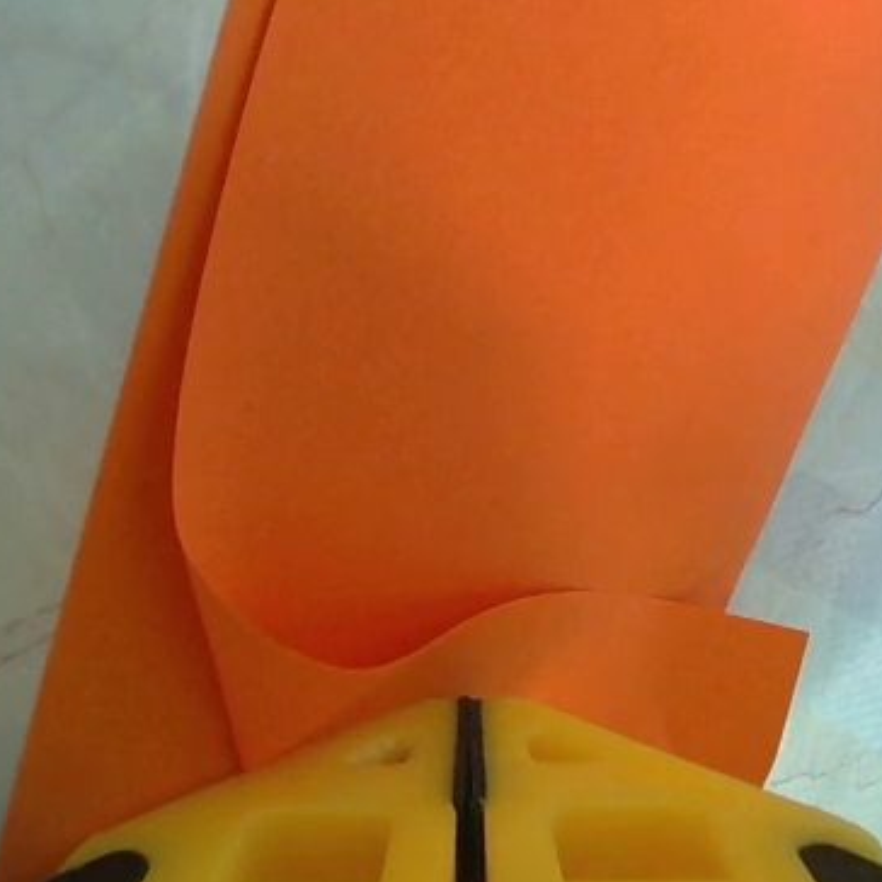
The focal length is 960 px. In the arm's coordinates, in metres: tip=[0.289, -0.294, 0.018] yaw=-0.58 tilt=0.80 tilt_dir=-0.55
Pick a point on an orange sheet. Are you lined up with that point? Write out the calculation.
Orange sheet: at (577, 83)
Spot straight below the gripper: (451, 737)
Gap right in the picture ≈ 0.014 m
Gap up in the picture ≈ 0.061 m
Picture right, in the arm's axes = (cos(yaw), sin(yaw)) = (cos(-0.58), sin(-0.58)) = (0.836, -0.548)
Picture up, in the arm's axes = (-sin(yaw), cos(yaw)) = (0.548, 0.836)
Move = gap right · picture right + gap up · picture up = 0.014 · (0.836, -0.548) + 0.061 · (0.548, 0.836) = (0.045, 0.043) m
Goal = tip + move = (0.289, -0.294) + (0.045, 0.043) = (0.334, -0.251) m
Distance to move = √(0.045² + 0.043²) = 0.062 m
Lined up (within 0.02 m)? 0.062 ≥ 0.02, so no
